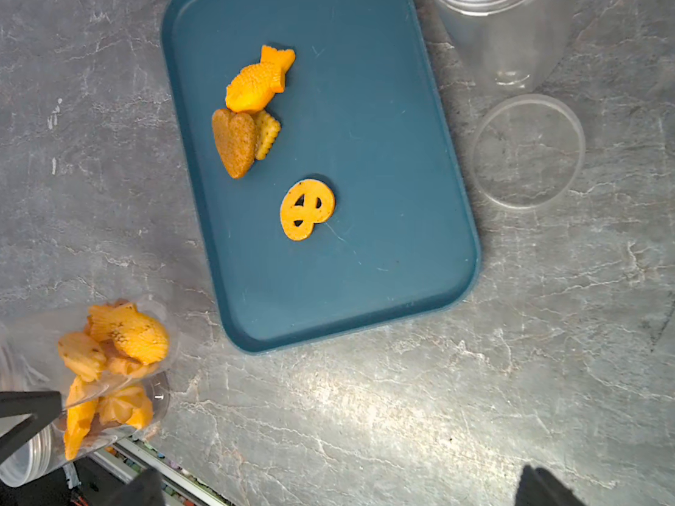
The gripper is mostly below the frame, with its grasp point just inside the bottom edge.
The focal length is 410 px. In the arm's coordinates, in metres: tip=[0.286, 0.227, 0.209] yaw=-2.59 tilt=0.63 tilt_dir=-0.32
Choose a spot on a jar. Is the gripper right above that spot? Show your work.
Jar: at (501, 0)
Where the gripper would land: (468, 346)
Offset right in the picture ≈ 0.027 m
Offset up in the picture ≈ 0.148 m
Picture right, in the arm's axes = (cos(yaw), sin(yaw)) = (cos(-2.59), sin(-2.59)) = (-0.852, -0.524)
Picture up, in the arm's axes = (-sin(yaw), cos(yaw)) = (0.524, -0.852)
Move = offset right · picture right + offset up · picture up = 0.027 · (-0.852, -0.524) + 0.148 · (0.524, -0.852) = (0.055, -0.140) m
Goal = tip + move = (0.286, 0.227) + (0.055, -0.140) = (0.341, 0.087) m
Distance to move = √(0.055² + (-0.140)²) = 0.150 m
Lined up (within 0.02 m)? 0.150 ≥ 0.02, so no
